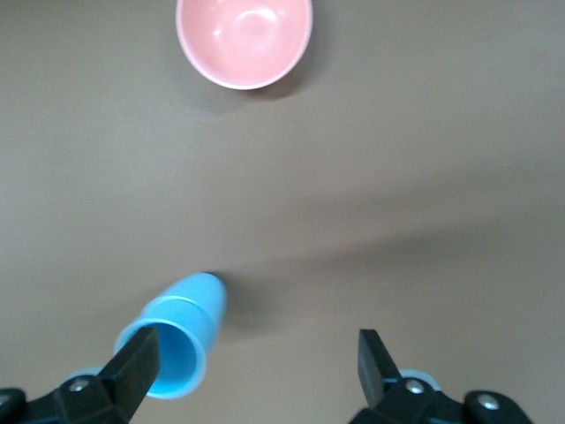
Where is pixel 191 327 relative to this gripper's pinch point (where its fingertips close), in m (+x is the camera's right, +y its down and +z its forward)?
(-0.074, 0.044, 0.146)

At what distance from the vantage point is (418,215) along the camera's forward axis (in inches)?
16.58

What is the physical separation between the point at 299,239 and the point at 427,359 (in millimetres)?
239

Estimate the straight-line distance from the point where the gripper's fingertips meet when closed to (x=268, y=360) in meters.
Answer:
0.335

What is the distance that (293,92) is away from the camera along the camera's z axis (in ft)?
1.317

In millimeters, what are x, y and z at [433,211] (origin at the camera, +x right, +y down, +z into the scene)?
(183, -2, 420)

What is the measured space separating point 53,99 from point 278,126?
279mm

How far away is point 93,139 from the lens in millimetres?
422

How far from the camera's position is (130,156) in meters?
0.424

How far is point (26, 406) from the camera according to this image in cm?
10.2

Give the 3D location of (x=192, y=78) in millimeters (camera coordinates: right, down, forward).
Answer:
(-109, -160, 402)

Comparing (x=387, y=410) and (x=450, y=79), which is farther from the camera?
(x=450, y=79)

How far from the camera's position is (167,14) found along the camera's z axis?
1.281 ft

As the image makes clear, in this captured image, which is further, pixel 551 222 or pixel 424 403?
pixel 551 222

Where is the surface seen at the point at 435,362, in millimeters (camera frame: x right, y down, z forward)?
(203, 201, 457)

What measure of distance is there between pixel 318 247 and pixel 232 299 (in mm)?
134

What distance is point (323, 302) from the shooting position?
448 mm

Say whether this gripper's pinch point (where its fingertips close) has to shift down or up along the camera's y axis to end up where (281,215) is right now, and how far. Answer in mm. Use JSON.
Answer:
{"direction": "up", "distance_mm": 58}

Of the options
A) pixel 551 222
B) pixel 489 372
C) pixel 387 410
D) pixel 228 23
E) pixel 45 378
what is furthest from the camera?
pixel 45 378

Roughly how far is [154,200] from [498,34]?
44.9cm

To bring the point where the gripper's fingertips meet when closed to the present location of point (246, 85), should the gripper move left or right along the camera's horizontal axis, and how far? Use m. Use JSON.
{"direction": "left", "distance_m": 0.029}

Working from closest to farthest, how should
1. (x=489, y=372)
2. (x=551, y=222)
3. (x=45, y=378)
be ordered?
(x=551, y=222) < (x=489, y=372) < (x=45, y=378)

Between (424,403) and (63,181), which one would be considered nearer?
(424,403)

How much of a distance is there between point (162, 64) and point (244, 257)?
253mm

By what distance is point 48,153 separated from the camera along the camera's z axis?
1.404 feet

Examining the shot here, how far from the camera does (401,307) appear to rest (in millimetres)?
444

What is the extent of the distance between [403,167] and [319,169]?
102 millimetres
